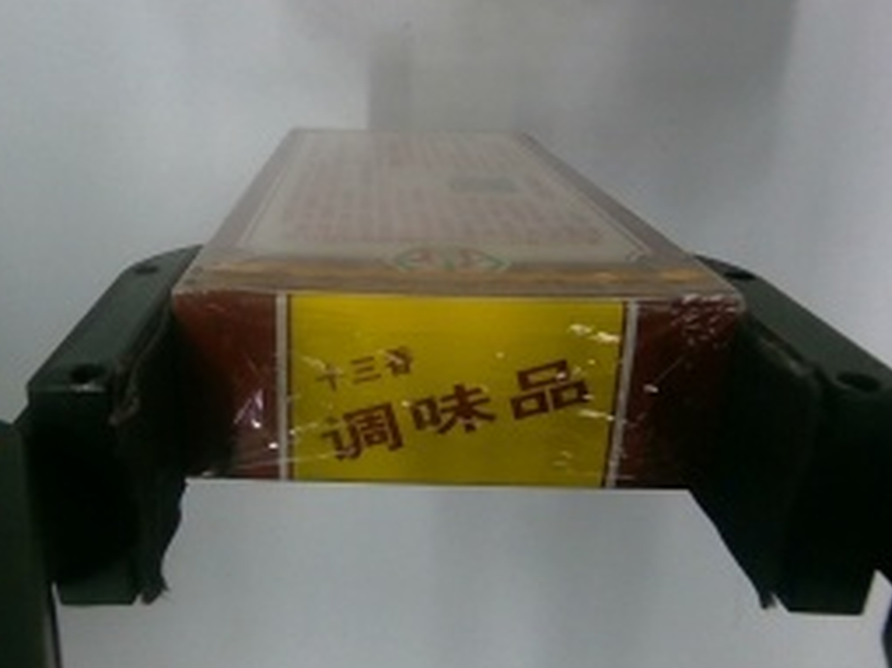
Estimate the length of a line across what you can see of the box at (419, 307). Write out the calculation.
Actual size ≈ 5.4 cm
Edge pixels: (173, 303), (739, 314)
Size in pixels = √((739 − 173)² + (314 − 303)²) = 566 px
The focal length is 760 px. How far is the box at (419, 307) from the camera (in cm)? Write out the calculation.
Distance = focal length × actual size / size in pixels = 760 × 5.4 / 566 = 7.3 cm
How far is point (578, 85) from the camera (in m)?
0.245
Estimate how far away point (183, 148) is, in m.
0.253
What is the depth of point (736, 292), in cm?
7.4
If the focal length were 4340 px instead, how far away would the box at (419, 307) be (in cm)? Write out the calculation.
Distance = focal length × actual size / size in pixels = 4340 × 5.4 / 566 = 41.4 cm
